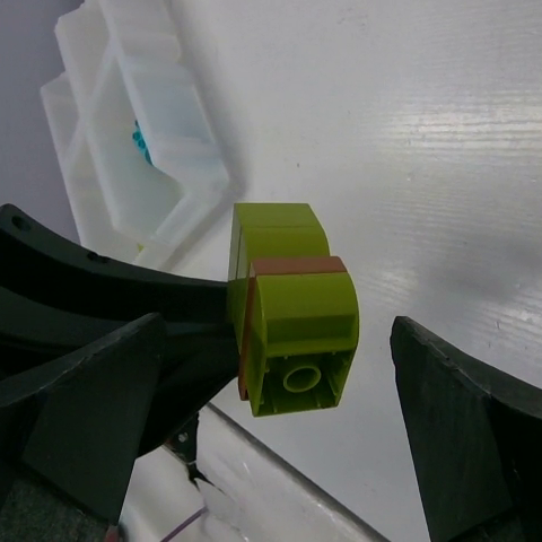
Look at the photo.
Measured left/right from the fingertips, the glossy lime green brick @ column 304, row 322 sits 0.4 in to the right.
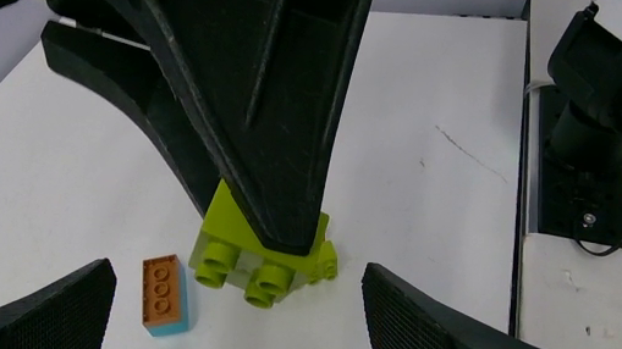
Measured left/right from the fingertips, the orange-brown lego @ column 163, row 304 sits 2.9 in to the left.
